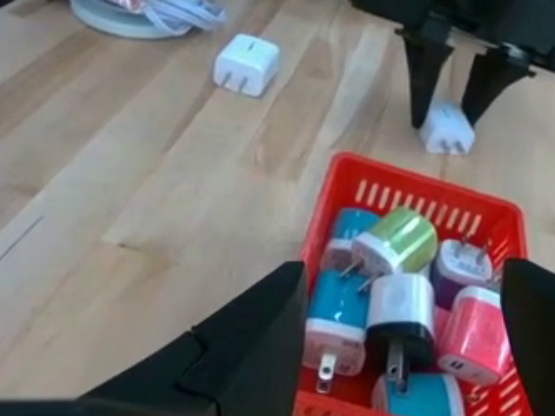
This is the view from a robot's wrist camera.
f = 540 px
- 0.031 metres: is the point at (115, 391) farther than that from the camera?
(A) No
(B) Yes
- B
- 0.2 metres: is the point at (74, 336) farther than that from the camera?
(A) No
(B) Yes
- B
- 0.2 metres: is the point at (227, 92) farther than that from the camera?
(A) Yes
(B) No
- A
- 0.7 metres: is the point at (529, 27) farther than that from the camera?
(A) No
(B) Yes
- A
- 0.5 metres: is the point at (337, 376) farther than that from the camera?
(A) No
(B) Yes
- A
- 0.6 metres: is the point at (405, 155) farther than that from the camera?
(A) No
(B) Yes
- A
